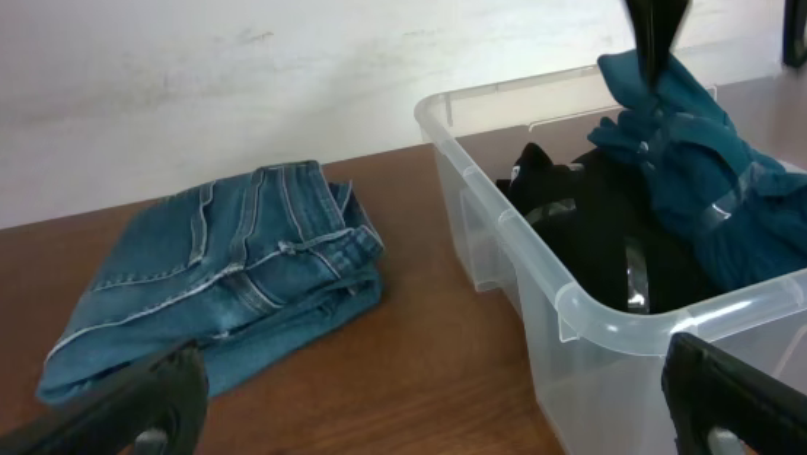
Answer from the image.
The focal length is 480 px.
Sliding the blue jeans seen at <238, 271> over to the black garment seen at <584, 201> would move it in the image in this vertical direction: up.
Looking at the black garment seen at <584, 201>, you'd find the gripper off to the left in this shot.
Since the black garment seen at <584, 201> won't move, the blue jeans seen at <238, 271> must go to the right in the image to meet it.
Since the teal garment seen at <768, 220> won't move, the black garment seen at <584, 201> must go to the right in the image to meet it.
